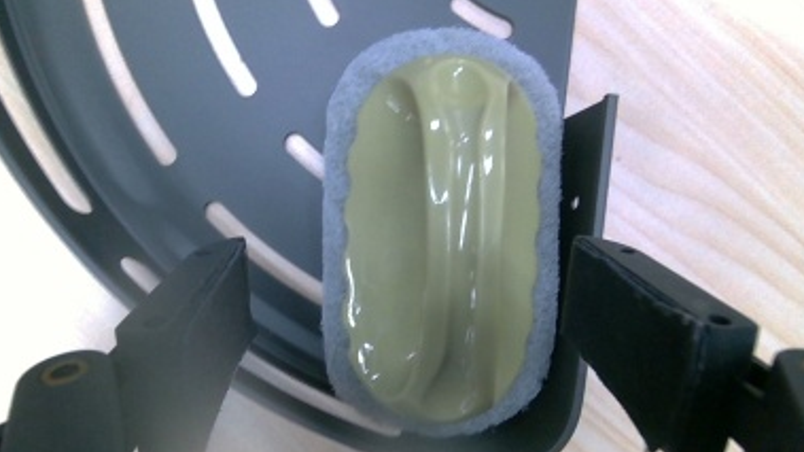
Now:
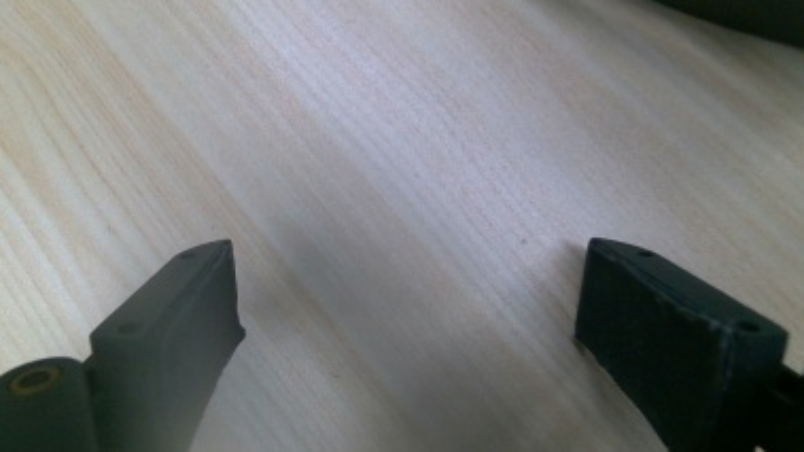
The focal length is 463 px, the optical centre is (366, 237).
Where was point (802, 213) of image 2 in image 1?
out of view
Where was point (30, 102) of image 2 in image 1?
out of view
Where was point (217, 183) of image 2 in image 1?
out of view
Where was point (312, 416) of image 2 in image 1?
out of view
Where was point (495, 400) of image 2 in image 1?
out of view
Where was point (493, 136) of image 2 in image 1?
out of view
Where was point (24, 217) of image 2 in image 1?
out of view
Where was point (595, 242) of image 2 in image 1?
on the gripper
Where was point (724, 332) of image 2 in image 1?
on the gripper
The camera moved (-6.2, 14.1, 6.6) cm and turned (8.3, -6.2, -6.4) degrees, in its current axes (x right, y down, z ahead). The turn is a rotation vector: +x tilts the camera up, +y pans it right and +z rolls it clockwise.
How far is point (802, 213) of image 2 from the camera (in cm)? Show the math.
In image 1: out of view, so can't triangulate
Depth ≈ 10.0 cm
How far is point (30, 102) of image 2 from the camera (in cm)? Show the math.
In image 1: out of view, so can't triangulate
Depth ≈ 12.2 cm
